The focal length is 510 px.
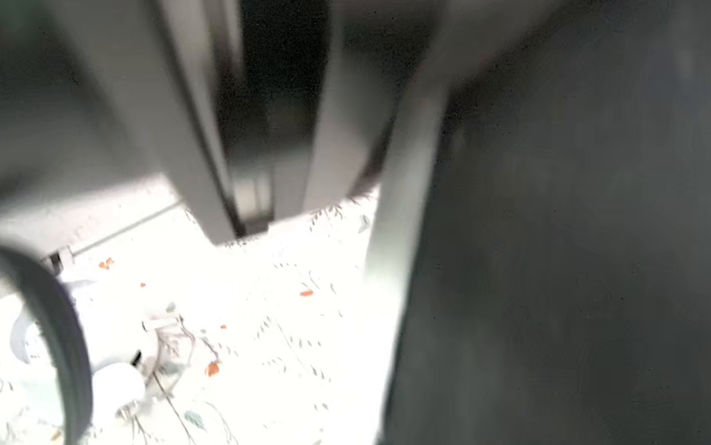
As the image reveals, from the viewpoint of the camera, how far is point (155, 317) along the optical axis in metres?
0.353

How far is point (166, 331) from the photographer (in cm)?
34.2

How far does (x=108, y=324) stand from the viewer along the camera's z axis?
0.943ft

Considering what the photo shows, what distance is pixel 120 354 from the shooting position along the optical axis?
28.7 cm

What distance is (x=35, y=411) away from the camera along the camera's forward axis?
0.290m
